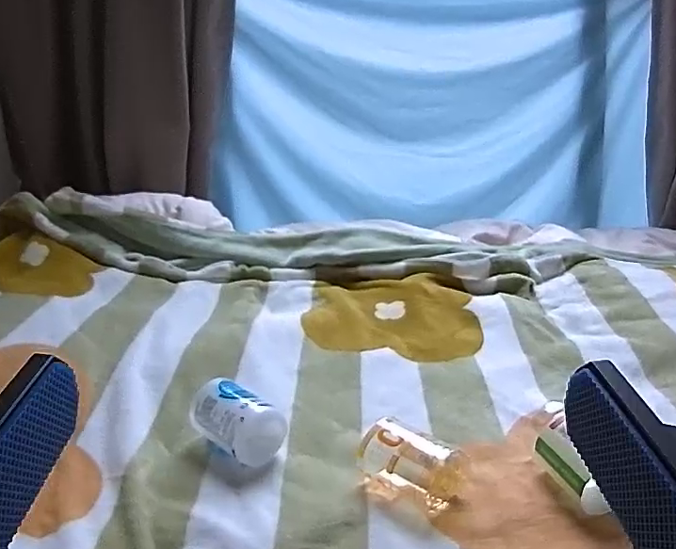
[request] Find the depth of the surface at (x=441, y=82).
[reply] Around 129 centimetres.
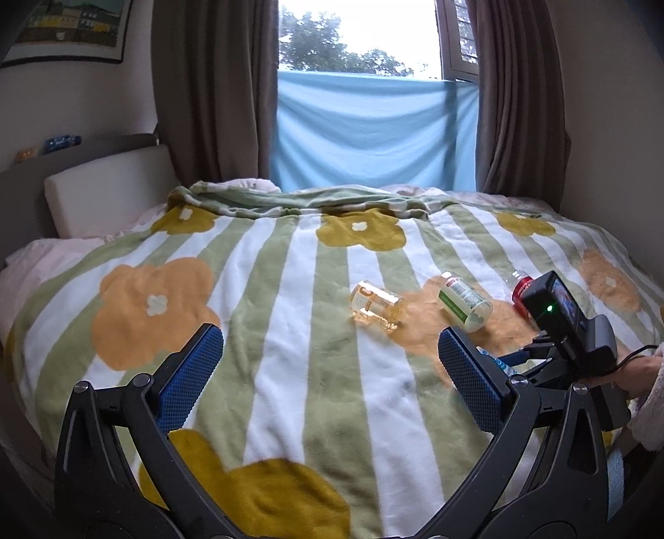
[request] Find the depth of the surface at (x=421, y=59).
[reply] Around 98 centimetres.
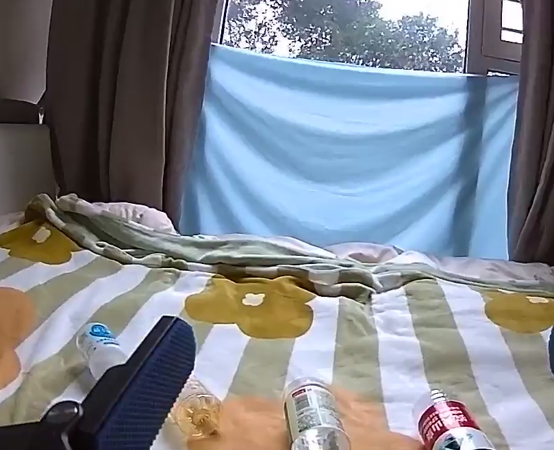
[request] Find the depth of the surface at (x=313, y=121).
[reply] Around 133 centimetres.
